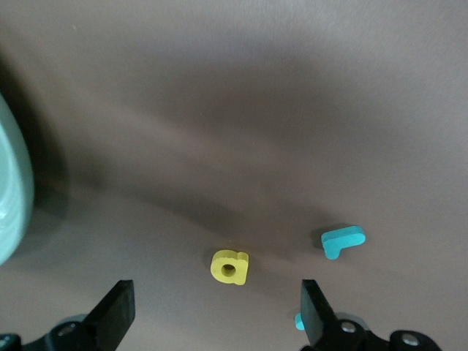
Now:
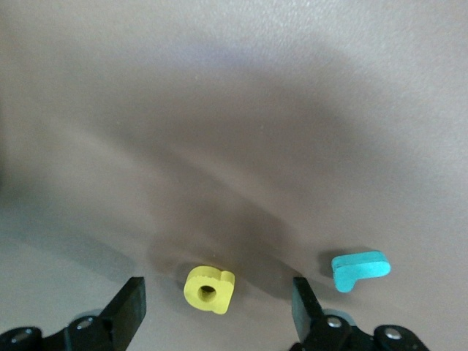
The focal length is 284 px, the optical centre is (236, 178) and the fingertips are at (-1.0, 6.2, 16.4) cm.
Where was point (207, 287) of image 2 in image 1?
[228, 266]
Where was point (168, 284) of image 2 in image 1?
[198, 265]
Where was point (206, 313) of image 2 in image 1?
[229, 285]
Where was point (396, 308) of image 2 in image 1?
[371, 266]
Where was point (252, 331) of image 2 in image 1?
[267, 295]
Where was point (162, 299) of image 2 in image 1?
[195, 277]
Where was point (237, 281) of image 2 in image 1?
[250, 258]
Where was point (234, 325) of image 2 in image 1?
[252, 291]
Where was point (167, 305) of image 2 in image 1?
[199, 281]
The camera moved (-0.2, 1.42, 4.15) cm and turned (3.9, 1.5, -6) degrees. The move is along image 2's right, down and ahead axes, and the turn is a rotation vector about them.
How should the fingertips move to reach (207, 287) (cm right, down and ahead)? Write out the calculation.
In image 1: (228, 266)
Lens distortion: small
Without the rotation = (228, 266) rotated by (-3.9, -1.5, 6) degrees = (210, 286)
Parallax in x = 210 - 207 = 3 px, too small to triangulate
Depth ≈ 15.4 cm
Right of the camera = (x - centre x) · depth / focal length = (207 - 236) · 15.4 / 284 = -1.6 cm
Down from the camera = (y - centre y) · depth / focal length = (287 - 178) · 15.4 / 284 = 5.9 cm
Offset = (right, down, depth) - fingertips = (-1.6, 5.9, 15.4) - (-1.0, 6.2, 16.4) = (-0.6, -0.3, -1.0) cm
Would the fingertips close on that exact spot? yes
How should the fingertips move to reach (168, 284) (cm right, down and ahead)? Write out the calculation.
In image 1: (198, 265)
Lens distortion: small
Without the rotation = (198, 265) rotated by (-3.9, -1.5, 6) degrees = (179, 282)
Parallax in x = 179 - 168 = 11 px
Pixels from centre = 179 - 236 = -57 px
Depth = (focal length · move right - pixels from centre · move ahead) / parallax = (284 · (-0.2) - (-57) · 4.15) / 11 = (-56.8 - (-236.55)) / 11 = 179.75 / 11 = 16.3 cm
Right of the camera = (x - centre x) · depth / focal length = (168 - 236) · 16.3 / 284 = -3.9 cm
Down from the camera = (y - centre y) · depth / focal length = (284 - 178) · 16.3 / 284 = 6.1 cm
Offset = (right, down, depth) - fingertips = (-3.9, 6.1, 16.3) - (-1.0, 6.2, 16.4) = (-2.9, -0.1, -0.1) cm
Would the fingertips close on that exact spot? maybe
